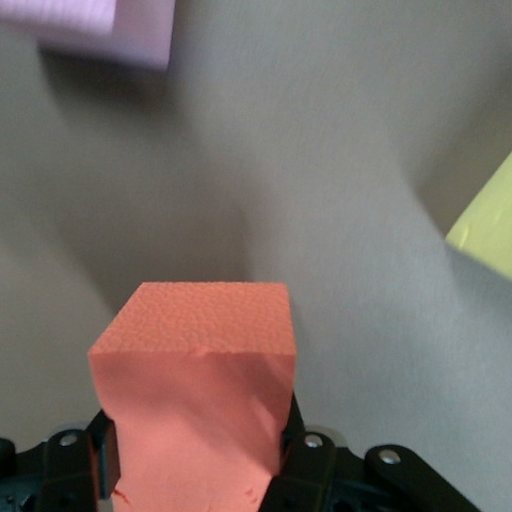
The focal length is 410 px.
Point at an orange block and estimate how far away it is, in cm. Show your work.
Location: (193, 362)
Edge pixels: (98, 397), (290, 397)
Span in pixels = 290 - 98 = 192 px
True span ~ 5.6 cm
Distance from the camera = focal length * true span / span in pixels = 410 * 5.6 / 192 = 12.0 cm
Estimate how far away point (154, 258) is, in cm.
20.5
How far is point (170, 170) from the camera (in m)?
0.19
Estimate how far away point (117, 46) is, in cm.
14.2
